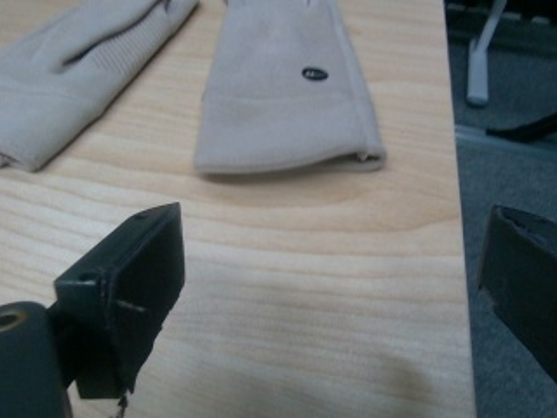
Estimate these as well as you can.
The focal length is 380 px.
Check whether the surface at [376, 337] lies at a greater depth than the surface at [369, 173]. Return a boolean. false
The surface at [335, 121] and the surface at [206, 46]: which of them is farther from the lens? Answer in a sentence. Between the surface at [335, 121] and the surface at [206, 46], the greater distance from the camera belongs to the surface at [206, 46].
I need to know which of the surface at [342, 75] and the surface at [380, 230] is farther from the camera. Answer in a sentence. Of the surface at [342, 75] and the surface at [380, 230], the camera is farther from the surface at [342, 75].
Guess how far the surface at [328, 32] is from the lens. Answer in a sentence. The distance between the lens and the surface at [328, 32] is 24.4 centimeters.
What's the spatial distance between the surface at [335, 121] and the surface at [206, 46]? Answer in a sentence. The distance from the surface at [335, 121] to the surface at [206, 46] is 12.5 centimeters.
